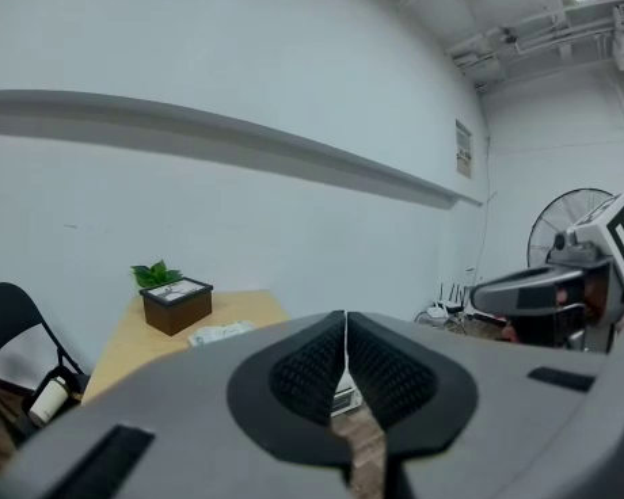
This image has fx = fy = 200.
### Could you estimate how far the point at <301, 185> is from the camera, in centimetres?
104.8

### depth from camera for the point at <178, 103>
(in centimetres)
59.3

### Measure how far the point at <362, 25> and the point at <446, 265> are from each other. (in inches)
90.6

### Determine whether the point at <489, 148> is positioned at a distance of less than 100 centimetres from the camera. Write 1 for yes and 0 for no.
0

